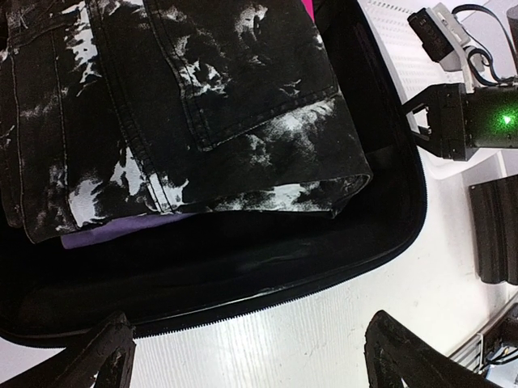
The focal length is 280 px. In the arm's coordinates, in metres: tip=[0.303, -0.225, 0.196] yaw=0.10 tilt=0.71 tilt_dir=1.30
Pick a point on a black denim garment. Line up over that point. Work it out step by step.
Black denim garment: at (144, 107)
Where the gripper would land: (211, 293)
Gap right in the image ≈ -0.052 m
Gap up in the image ≈ 0.123 m
Image right, in the arm's axes = (cos(yaw), sin(yaw)) = (cos(0.10), sin(0.10)) = (0.995, 0.100)
Image up, in the arm's axes = (-sin(yaw), cos(yaw)) = (-0.100, 0.995)
Move = gap right × image right + gap up × image up = -0.052 × (0.995, 0.100) + 0.123 × (-0.100, 0.995) = (-0.064, 0.117) m
New position = tip + move = (0.303, -0.225) + (-0.064, 0.117) = (0.239, -0.108) m
Distance to move = √((-0.064)² + 0.117²) = 0.133 m
Lined up to begin with (within 0.02 m)? 0.133 ≥ 0.02, so no
